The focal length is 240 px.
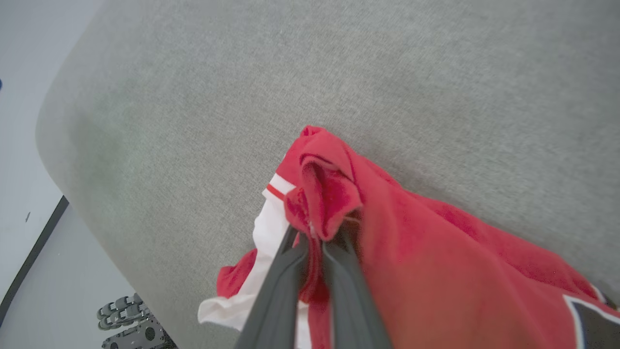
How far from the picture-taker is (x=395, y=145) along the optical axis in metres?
0.163

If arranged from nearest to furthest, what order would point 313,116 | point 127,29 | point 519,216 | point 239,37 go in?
point 519,216 → point 313,116 → point 239,37 → point 127,29

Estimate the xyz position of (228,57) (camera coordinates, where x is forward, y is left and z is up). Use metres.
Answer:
(0.232, 0.078, 0.114)

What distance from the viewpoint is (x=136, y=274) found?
23.5cm

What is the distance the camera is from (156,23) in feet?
0.960

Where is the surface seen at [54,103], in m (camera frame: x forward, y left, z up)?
(0.350, 0.394, 0.110)

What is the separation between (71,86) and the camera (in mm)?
338

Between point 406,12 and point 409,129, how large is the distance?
0.104 meters

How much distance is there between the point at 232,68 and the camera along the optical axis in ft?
0.743

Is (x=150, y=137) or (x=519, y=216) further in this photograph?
(x=150, y=137)

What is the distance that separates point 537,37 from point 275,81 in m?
0.194

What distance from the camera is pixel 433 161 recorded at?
0.154 metres

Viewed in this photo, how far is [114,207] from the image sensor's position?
0.258 m

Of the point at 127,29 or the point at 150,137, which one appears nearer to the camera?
the point at 150,137

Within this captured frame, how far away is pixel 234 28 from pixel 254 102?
0.319ft

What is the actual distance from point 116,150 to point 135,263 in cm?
12.7

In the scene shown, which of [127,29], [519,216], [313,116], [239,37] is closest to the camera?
[519,216]

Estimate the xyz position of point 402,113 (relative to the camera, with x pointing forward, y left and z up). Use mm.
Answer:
(167, -66, 42)

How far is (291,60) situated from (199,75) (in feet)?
0.328

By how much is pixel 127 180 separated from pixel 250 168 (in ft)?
0.516

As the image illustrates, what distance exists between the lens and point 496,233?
0.418ft

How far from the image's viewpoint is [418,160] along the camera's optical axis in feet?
0.513

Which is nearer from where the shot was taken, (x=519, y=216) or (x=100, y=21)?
(x=519, y=216)
